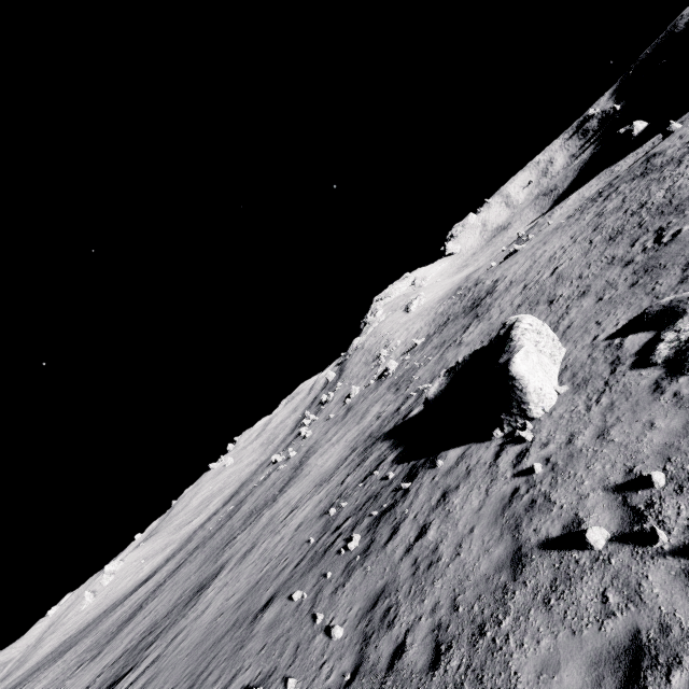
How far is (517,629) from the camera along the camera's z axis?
5375mm

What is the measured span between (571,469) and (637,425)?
1588mm

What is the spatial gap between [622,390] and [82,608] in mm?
97706

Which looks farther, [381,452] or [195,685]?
[381,452]

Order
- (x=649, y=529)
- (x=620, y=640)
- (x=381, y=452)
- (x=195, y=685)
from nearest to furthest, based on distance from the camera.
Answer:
(x=620, y=640) < (x=649, y=529) < (x=195, y=685) < (x=381, y=452)

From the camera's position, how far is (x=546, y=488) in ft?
24.7

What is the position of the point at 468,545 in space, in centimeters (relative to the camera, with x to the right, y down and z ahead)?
(281, 454, 779)

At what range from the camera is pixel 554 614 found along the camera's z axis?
203 inches

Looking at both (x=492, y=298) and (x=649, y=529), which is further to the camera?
(x=492, y=298)

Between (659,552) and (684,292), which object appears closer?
(659,552)

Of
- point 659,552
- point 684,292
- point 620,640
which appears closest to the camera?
point 620,640

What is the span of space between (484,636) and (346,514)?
10358mm

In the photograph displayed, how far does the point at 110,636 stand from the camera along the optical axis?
103 feet

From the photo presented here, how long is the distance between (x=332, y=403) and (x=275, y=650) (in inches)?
2441

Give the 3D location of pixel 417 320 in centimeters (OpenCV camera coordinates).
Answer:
(1643, -548, 7788)

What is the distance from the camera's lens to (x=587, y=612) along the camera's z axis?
486 cm

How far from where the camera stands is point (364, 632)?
7.88 m

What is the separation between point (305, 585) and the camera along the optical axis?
1221cm

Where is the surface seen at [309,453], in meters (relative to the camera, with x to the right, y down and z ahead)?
(-4.15, 12.96, 40.84)

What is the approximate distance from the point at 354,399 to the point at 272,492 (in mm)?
21541

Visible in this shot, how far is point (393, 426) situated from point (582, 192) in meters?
63.4

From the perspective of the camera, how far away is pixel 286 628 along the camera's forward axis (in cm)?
1056

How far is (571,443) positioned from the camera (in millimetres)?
8195
